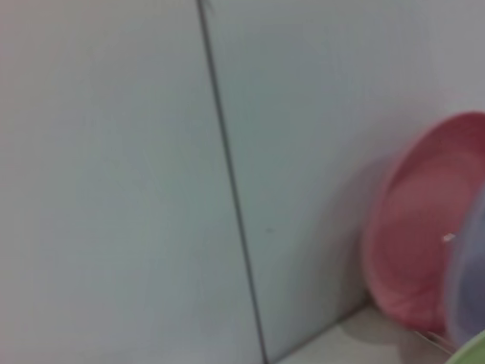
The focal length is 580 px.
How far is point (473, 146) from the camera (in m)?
0.515
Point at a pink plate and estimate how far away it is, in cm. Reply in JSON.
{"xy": [428, 223], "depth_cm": 53.2}
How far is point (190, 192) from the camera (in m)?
0.428
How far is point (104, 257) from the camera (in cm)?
40.9
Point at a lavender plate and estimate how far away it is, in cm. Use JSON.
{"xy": [478, 261], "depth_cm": 44.0}
